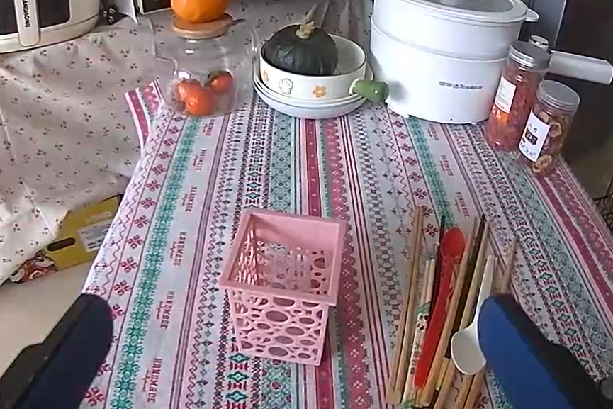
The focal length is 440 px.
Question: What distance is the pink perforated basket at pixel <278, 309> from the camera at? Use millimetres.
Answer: Around 286 mm

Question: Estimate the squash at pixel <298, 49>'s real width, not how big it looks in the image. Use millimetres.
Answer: Around 101 mm

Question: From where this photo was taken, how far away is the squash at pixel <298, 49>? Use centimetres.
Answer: Around 56.8 cm

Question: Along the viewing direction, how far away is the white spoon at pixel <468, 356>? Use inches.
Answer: Around 12.4 in

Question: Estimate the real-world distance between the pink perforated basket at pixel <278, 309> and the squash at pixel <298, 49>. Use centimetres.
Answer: Around 38.2 cm

